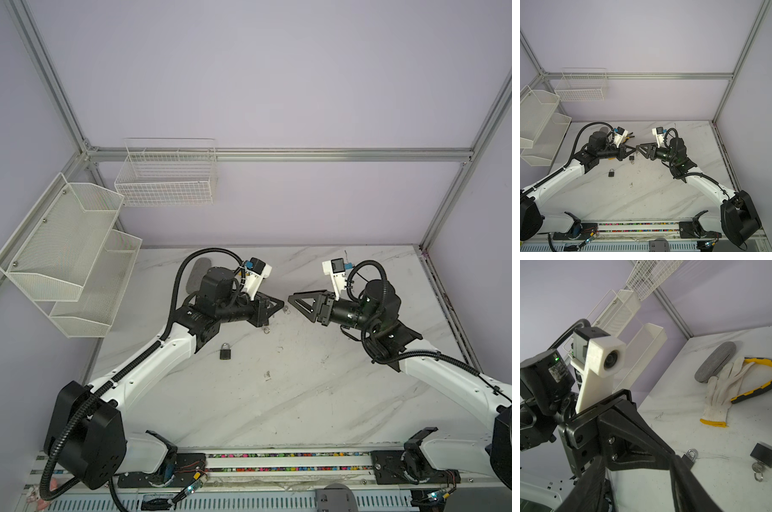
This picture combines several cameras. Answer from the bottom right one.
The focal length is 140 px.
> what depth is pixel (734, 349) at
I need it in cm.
47.2 cm
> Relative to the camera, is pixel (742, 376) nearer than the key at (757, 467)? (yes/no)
No
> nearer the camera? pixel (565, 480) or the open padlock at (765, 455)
The open padlock at (765, 455)
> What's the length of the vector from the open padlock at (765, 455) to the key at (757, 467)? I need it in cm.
2.6 cm
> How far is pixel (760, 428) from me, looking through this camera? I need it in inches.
12.6 in
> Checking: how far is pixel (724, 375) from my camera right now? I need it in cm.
45.0 cm
